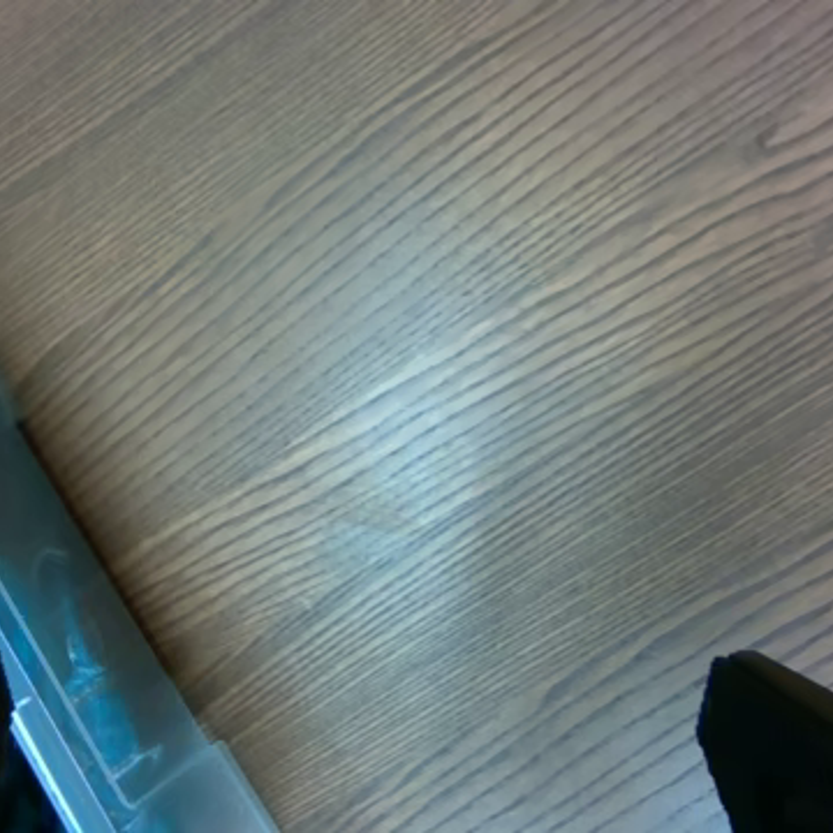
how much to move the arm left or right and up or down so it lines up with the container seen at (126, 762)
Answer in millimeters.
97 millimetres left and 192 millimetres down.

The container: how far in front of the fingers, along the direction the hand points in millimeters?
152 millimetres.

